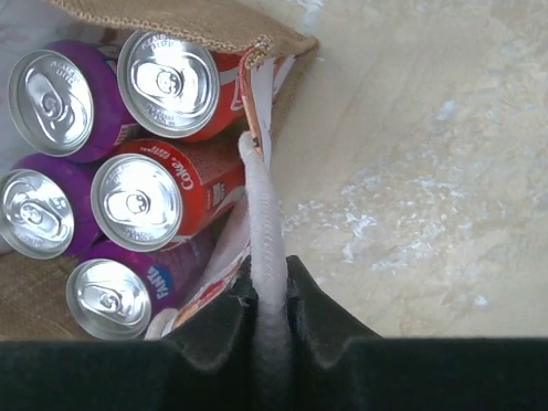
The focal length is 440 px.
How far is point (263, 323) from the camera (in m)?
0.099
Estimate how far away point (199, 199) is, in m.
0.237
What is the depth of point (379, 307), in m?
0.352
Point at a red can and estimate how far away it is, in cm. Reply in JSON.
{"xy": [159, 191], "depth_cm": 22.8}
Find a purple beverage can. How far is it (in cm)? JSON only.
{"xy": [67, 111], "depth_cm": 22.4}
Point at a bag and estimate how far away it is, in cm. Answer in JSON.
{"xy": [9, 296], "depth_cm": 26.3}
